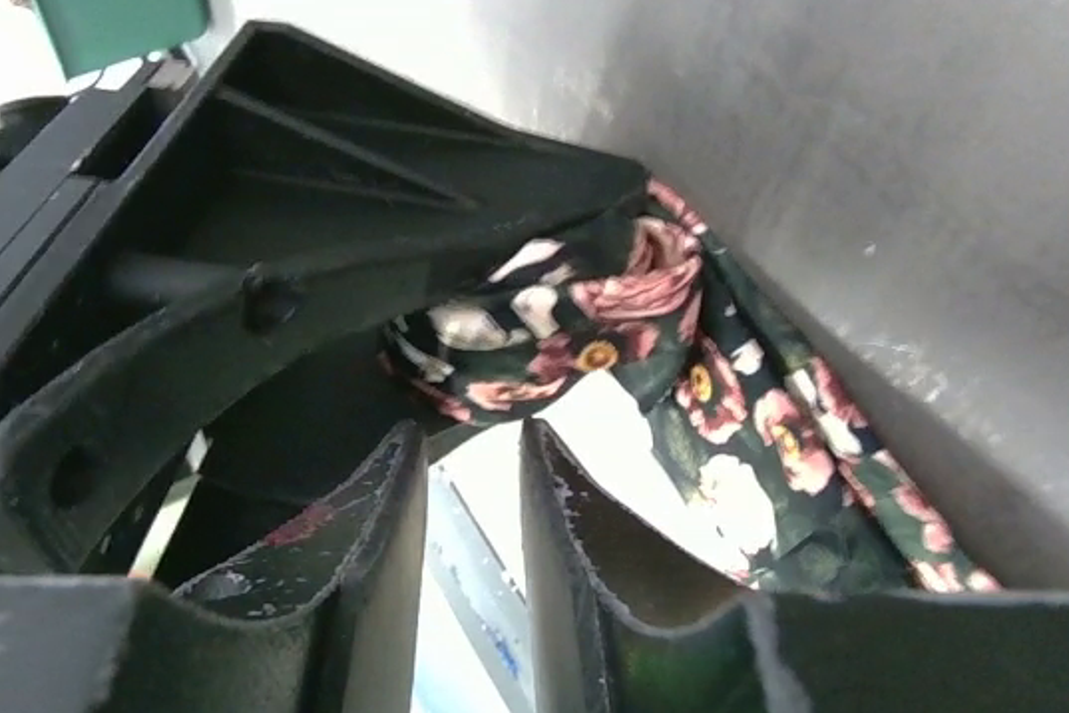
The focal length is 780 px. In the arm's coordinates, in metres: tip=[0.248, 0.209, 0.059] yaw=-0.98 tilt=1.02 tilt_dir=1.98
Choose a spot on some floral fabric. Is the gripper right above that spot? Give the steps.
Floral fabric: pixel (765, 447)
Spot straight below the gripper: (664, 346)
Error right in the image ≈ 0.034 m
Error up in the image ≈ 0.004 m
Image right, in the arm's axes = (cos(yaw), sin(yaw)) = (cos(-0.98), sin(-0.98)) = (0.557, -0.830)
Image up, in the arm's axes = (-sin(yaw), cos(yaw)) = (0.830, 0.557)
Move = error right × image right + error up × image up = 0.034 × (0.557, -0.830) + 0.004 × (0.830, 0.557) = (0.022, -0.026) m
New position = tip + move = (0.248, 0.209) + (0.022, -0.026) = (0.270, 0.183) m
Length of the move = √(0.022² + (-0.026)²) = 0.034 m
Lined up (within 0.02 m)? 0.034 ≥ 0.02, so no
